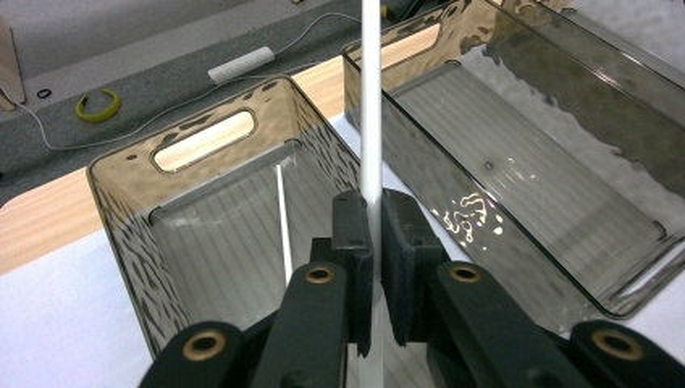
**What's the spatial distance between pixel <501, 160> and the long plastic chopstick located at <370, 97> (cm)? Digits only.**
26.9

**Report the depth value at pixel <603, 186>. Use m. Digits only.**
0.302

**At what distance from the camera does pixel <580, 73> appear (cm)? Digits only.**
27.8

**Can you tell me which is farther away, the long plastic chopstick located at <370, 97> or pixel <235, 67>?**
pixel <235, 67>

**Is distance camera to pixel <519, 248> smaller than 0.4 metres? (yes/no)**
Yes

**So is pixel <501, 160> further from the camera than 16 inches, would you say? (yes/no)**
No

